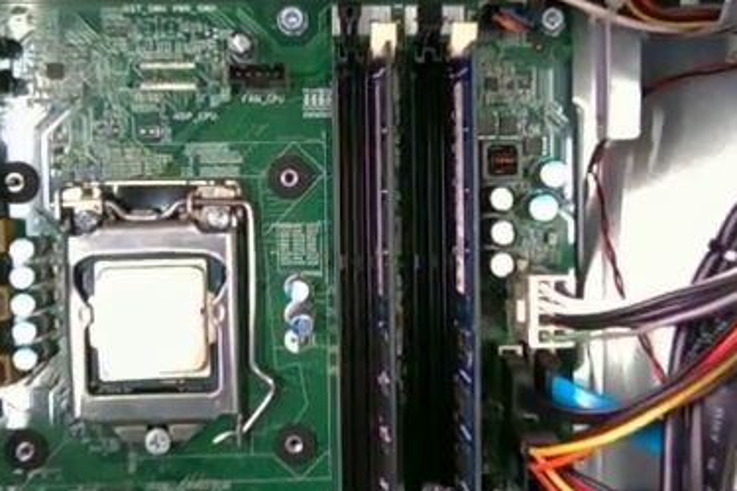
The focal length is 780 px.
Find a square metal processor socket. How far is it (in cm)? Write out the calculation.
Location: (152, 303)
Edges: (149, 260), (149, 380)
Size in the image = 380 - 260 = 120 px
True size ≈ 3.3 cm
Depth = focal length * true size / size in the image = 780 * 3.3 / 120 = 21.4 cm
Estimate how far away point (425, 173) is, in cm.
21.1
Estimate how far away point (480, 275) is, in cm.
21.5
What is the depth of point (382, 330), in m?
0.21
